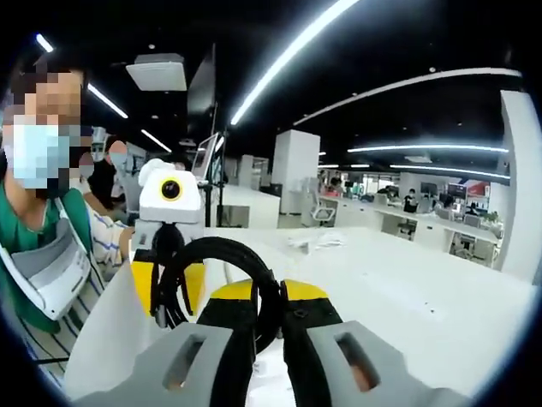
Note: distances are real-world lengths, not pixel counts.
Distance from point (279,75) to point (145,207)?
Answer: As the crow flies, point (145,207) to point (279,75) is 323.7 centimeters.
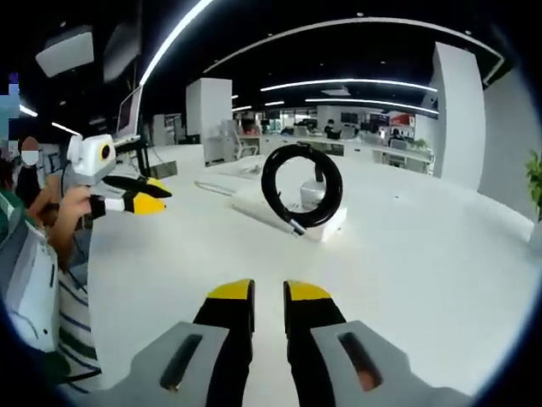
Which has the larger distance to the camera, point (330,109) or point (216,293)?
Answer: Looking at point (330,109) and point (216,293), the one further back is point (330,109).
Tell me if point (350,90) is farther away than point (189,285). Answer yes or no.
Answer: Yes.
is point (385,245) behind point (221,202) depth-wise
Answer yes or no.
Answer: No.
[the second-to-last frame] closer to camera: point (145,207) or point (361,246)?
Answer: The nearer to the camera, of point (145,207) and point (361,246), is point (145,207).
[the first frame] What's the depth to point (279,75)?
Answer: Point (279,75) sits 253.2 centimeters from the camera.
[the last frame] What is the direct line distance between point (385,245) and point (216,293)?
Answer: Between point (385,245) and point (216,293), the distance is 24.4 centimeters.
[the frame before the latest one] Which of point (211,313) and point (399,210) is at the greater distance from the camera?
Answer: Of point (211,313) and point (399,210), the more distant from the viewpoint is point (399,210).
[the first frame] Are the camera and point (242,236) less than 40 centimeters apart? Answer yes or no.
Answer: No.
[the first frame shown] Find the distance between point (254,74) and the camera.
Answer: Relative to the camera, point (254,74) sits at a depth of 245.1 centimeters.
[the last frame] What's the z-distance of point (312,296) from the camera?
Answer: As far as I can tell, point (312,296) is 8.8 centimeters from the camera.
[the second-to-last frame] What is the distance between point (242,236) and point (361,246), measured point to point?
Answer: The distance from point (242,236) to point (361,246) is 47.3 centimeters.
